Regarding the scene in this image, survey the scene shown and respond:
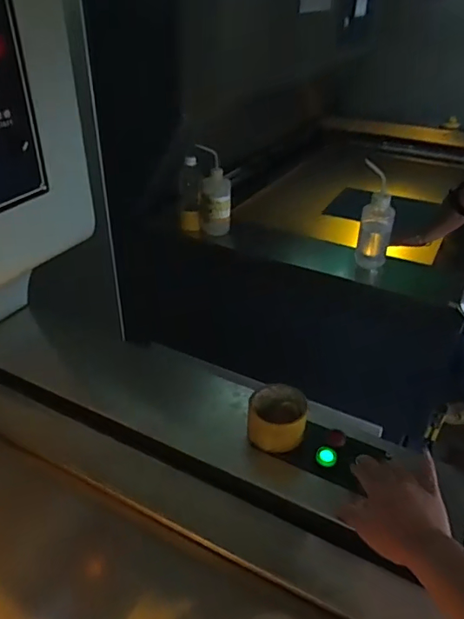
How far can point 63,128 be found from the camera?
27.29 inches

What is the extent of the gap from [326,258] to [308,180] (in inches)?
23.50

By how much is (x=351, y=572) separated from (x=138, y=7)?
113.5cm

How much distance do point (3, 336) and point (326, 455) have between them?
658 millimetres

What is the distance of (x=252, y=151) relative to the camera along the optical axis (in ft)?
6.363

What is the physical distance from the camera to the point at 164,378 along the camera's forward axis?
1.369 metres

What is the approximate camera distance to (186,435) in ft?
4.484

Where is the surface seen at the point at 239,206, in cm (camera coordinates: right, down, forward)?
(3.0, -41.5, 200.3)

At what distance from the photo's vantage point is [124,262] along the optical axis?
4.704 ft

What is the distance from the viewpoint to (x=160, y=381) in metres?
1.368

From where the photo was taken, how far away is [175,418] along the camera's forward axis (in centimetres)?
137.0

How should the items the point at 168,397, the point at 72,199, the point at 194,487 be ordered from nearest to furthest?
the point at 194,487 < the point at 72,199 < the point at 168,397

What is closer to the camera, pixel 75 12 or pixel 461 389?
pixel 75 12

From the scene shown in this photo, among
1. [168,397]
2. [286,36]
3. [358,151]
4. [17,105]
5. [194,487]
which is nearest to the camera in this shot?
[17,105]

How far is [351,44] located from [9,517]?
2133 mm

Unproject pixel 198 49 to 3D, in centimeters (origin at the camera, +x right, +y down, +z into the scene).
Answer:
(-12.4, -96.0, 183.8)

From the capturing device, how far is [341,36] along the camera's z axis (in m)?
1.855

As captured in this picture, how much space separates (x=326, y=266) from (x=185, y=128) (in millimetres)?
566

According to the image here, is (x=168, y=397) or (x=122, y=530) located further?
(x=168, y=397)

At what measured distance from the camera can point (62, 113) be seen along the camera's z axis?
68.4 cm

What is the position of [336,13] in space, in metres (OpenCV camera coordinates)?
(0.354, -1.000, 1.679)

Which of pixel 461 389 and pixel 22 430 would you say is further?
pixel 461 389

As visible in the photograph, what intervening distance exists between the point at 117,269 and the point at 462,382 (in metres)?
1.243
